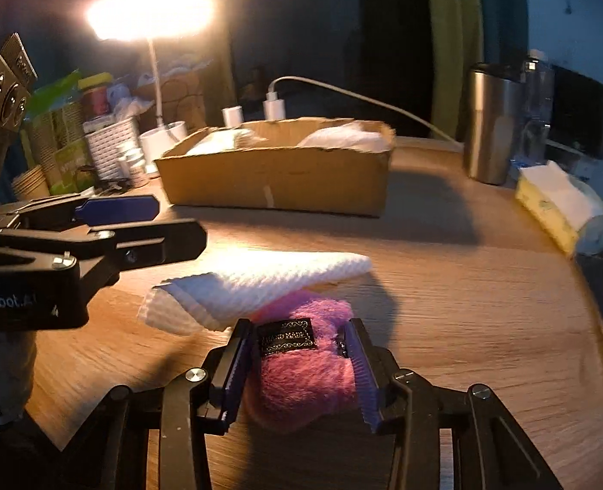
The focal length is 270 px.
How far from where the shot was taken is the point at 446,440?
0.091 meters

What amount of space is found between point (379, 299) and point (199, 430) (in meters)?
0.143

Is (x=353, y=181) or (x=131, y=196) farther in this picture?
(x=353, y=181)

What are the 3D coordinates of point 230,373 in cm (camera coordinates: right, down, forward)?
(-2.4, 4.2, 7.8)

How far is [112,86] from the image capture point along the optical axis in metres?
0.343

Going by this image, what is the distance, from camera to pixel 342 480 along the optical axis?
0.085 m

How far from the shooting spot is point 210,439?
104 mm

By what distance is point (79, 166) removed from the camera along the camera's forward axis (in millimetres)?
362

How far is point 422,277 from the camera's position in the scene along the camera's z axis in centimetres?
18.3

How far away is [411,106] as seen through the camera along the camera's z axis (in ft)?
2.517

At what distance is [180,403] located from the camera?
0.193 feet

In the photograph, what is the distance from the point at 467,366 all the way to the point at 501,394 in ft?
0.100

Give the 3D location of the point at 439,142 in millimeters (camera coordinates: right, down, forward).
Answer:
(272, -203, 444)

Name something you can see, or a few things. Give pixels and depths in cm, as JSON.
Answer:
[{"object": "folded white cloth", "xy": [256, 284], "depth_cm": 12.0}, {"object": "pink fluffy plush", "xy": [303, 383], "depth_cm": 9.2}]

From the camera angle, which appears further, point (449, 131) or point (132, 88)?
point (449, 131)

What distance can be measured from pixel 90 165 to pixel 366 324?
53.8 cm

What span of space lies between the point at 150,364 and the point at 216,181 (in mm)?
188

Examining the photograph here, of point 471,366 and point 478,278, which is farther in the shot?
point 478,278
